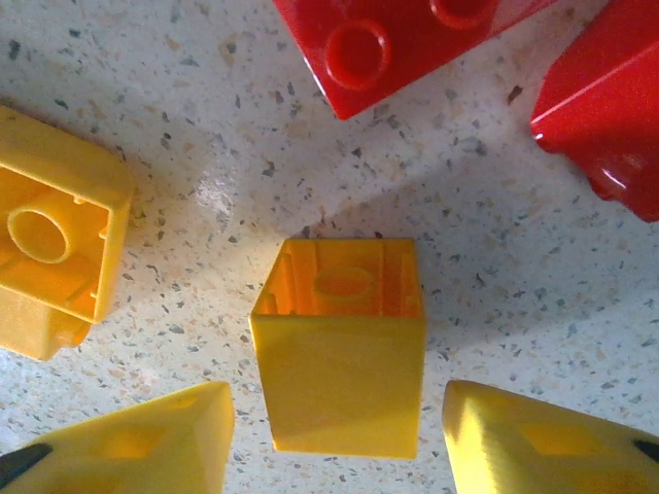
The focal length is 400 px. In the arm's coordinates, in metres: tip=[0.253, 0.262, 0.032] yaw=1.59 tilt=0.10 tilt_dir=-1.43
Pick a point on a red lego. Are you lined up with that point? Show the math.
Red lego: at (595, 115)
Going straight down, the gripper lands at: (337, 400)
Offset right in the picture ≈ 0.041 m
Offset up in the picture ≈ 0.062 m
Picture right, in the arm's axes = (cos(yaw), sin(yaw)) = (cos(1.59), sin(1.59)) = (-0.019, 1.000)
Picture up, in the arm's axes = (-sin(yaw), cos(yaw)) = (-1.000, -0.019)
Move = offset right × picture right + offset up × picture up = 0.041 × (-0.019, 1.000) + 0.062 × (-1.000, -0.019) = (-0.063, 0.040) m
Target = tip + move = (0.253, 0.262) + (-0.063, 0.040) = (0.190, 0.302) m
Length of the move = √((-0.063)² + 0.040²) = 0.075 m
Lined up (within 0.02 m)? 0.075 ≥ 0.02, so no
